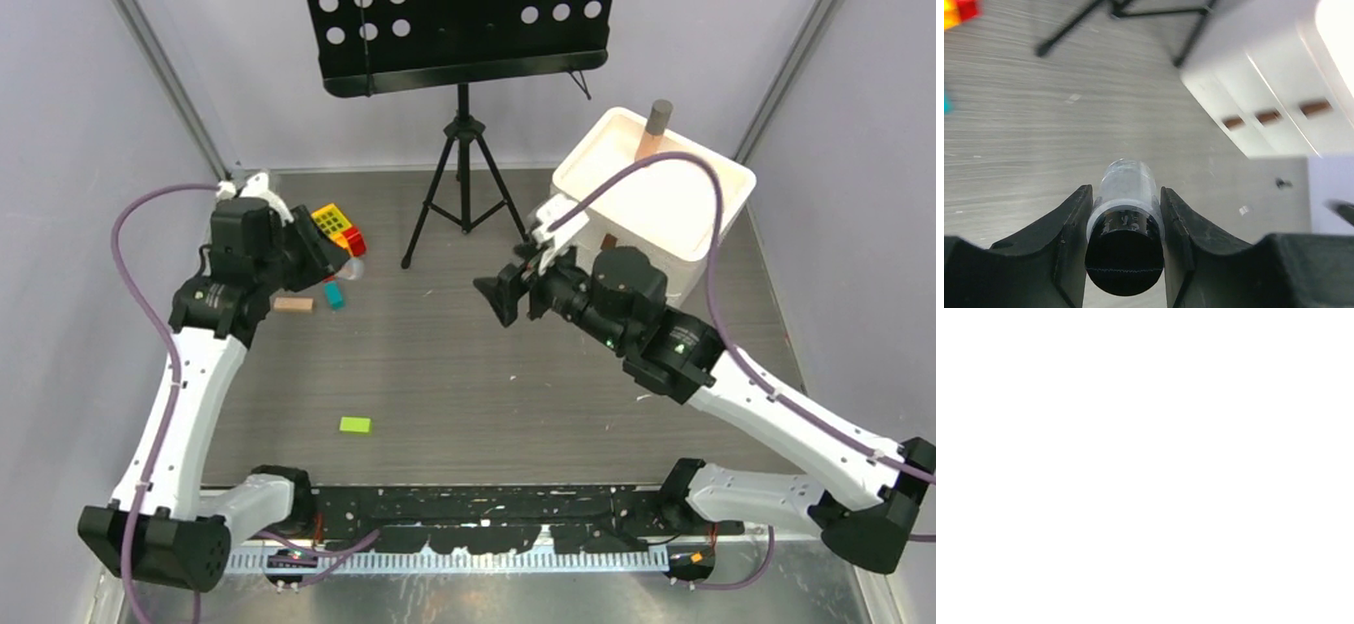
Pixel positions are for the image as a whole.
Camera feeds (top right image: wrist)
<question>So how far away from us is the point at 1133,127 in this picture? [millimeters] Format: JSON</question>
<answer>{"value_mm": 485}</answer>
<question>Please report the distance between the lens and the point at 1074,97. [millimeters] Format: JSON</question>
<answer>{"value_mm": 426}</answer>
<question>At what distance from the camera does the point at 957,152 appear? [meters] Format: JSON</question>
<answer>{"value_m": 0.333}</answer>
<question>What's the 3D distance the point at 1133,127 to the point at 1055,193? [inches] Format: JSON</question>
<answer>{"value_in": 6.8}</answer>
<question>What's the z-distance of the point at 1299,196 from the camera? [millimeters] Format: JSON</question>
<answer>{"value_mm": 771}</answer>
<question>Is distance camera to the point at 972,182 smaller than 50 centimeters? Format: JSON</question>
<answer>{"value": true}</answer>
